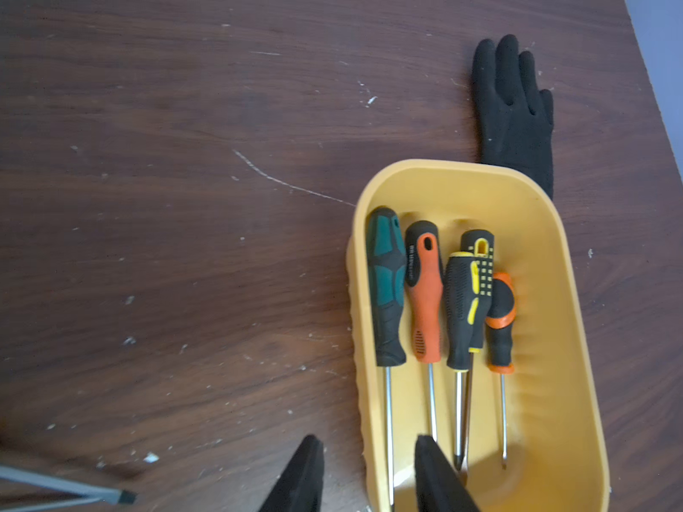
I want to know how far the surface at column 550, row 73 is from the camera. Give it in cm. Roughly is fine. Return JSON.
=> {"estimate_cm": 34}
I want to know how far the surface at column 411, row 66 is from the camera. Give it in cm. Roughly is fine. Return JSON.
=> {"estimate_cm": 29}
I want to know how far the surface at column 430, row 370 is from the camera. Give it in cm. Roughly is fine. Return JSON.
=> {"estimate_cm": 22}
I want to know how far the surface at column 425, row 418 is from the camera. Give it in cm. Roughly is fine. Return JSON.
=> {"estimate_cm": 21}
I want to know how far the surface at column 24, row 287 is from the camera. Give it in cm. Roughly is fine. Return JSON.
=> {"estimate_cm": 18}
I want to know how far the surface at column 327, row 85 is from the camera. Give it in cm. Roughly is fine. Return JSON.
=> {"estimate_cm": 26}
What is the Euclidean distance between the surface at column 550, row 73 and the surface at column 327, row 85 in cm? Roughly is fine. Return JSON.
=> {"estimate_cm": 29}
